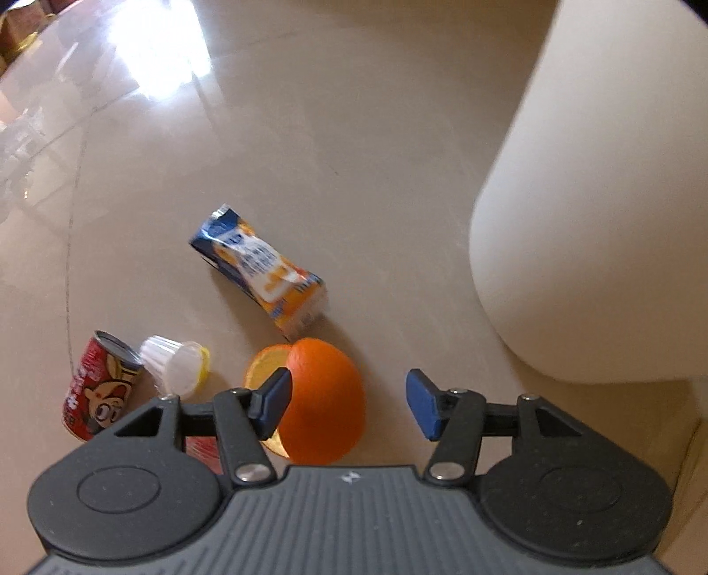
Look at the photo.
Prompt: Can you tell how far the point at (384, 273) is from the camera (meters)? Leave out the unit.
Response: 0.238

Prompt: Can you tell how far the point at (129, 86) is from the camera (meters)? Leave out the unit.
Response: 0.354

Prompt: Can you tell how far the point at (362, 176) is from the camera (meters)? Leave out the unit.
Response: 0.267

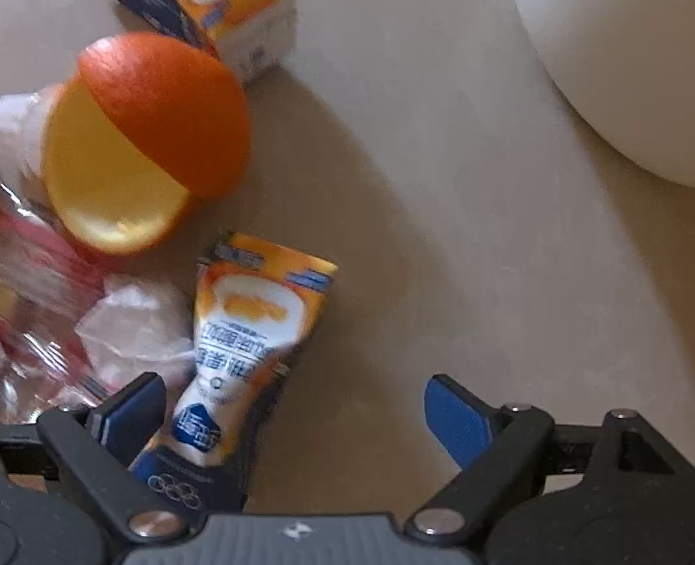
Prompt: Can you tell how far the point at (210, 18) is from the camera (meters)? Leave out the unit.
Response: 0.154

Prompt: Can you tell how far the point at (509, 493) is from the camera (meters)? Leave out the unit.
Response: 0.074

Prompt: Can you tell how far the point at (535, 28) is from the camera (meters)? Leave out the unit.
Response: 0.226

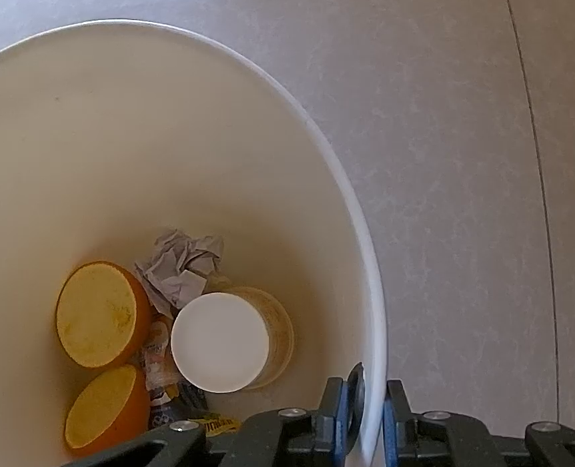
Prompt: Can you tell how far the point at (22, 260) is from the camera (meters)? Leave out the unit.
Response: 0.217

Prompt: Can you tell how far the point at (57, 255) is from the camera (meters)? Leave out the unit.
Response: 0.227

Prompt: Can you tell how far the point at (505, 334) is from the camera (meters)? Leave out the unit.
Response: 0.348

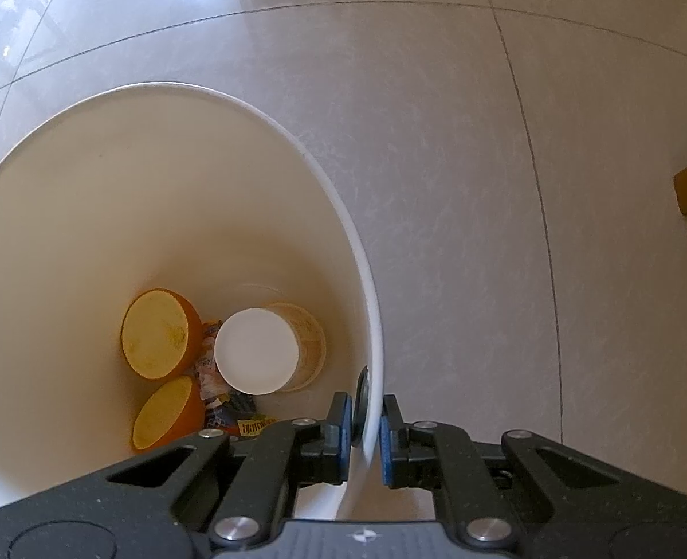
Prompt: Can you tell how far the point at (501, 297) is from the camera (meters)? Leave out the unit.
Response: 0.360

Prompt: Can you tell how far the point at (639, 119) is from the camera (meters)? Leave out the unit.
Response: 0.396

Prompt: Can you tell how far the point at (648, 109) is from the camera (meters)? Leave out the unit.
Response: 0.399

